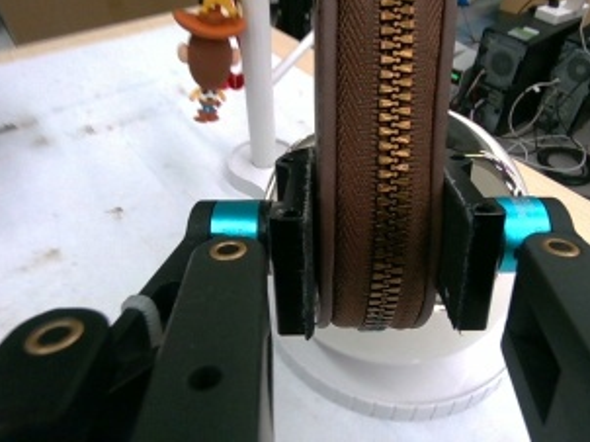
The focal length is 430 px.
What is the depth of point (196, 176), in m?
0.347
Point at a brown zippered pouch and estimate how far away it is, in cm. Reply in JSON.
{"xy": [381, 139], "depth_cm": 9.3}
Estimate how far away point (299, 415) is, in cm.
21.6
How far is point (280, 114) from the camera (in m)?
0.421
